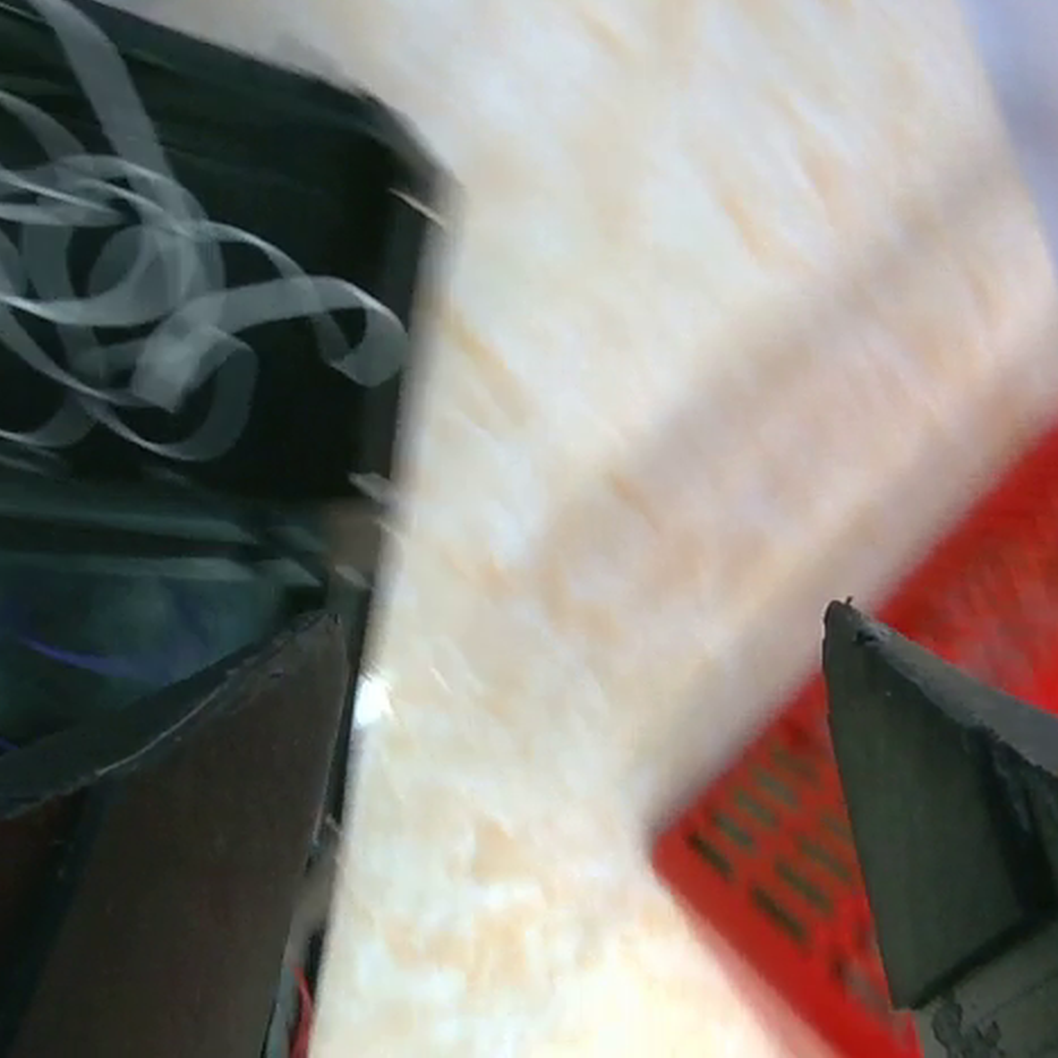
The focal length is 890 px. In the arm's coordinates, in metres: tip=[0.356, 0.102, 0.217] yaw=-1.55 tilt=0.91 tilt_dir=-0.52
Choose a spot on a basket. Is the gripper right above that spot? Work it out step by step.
Basket: pixel (1043, 594)
Going straight down, the gripper lands at: (341, 538)
Offset right in the picture: about 0.339 m
Offset up in the picture: about -0.056 m
Picture right, in the arm's axes = (cos(yaw), sin(yaw)) = (cos(-1.55), sin(-1.55)) = (0.021, -1.000)
Picture up, in the arm's axes = (-sin(yaw), cos(yaw)) = (1.000, 0.021)
Move = offset right * picture right + offset up * picture up = 0.339 * (0.021, -1.000) + (-0.056) * (1.000, 0.021) = (-0.049, -0.340) m
Target = tip + move = (0.356, 0.102) + (-0.049, -0.340) = (0.307, -0.238) m
Length of the move = sqrt((-0.049)^2 + (-0.340)^2) = 0.344 m
Lined up (within 0.02 m)? 0.344 >= 0.02, so no
